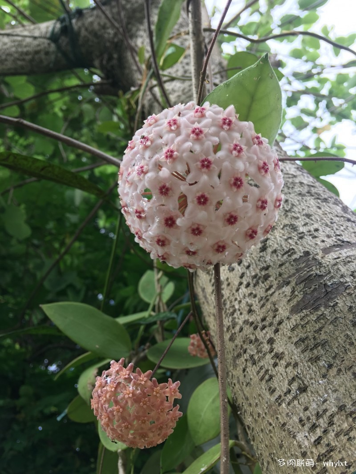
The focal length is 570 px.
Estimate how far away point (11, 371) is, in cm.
50.5
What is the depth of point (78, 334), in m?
0.352
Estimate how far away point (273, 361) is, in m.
0.283
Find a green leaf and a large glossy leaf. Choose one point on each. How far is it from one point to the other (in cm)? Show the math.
Green leaf: pixel (91, 329), depth ≈ 35.7 cm
Large glossy leaf: pixel (253, 97), depth ≈ 28.0 cm
Difference in the image plane ≈ 15.8 cm
Depth difference = 35.7 − 28.0 = 7.7 cm
Straight-line distance = √(difference in the image plane² + depth difference²) = √(15.8² + 7.7²) = 17.6 cm
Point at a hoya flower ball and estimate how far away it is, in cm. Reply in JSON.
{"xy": [200, 186], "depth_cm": 25.3}
